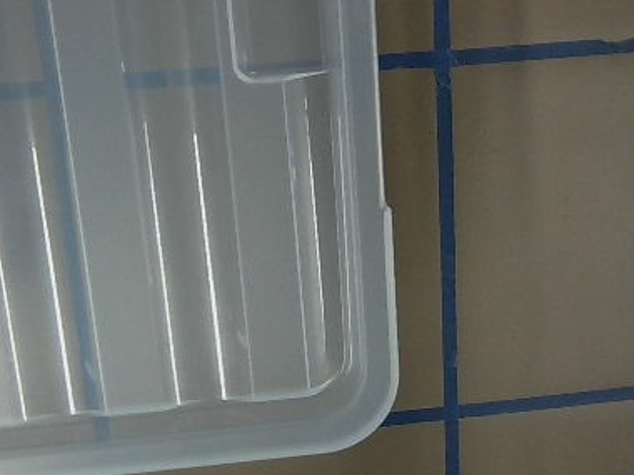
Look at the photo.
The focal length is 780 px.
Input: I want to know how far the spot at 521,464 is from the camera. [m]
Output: 0.558 m.
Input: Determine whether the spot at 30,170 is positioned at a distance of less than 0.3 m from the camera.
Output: No.
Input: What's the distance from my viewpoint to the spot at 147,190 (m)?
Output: 0.489 m.
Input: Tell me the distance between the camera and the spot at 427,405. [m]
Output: 0.541 m.
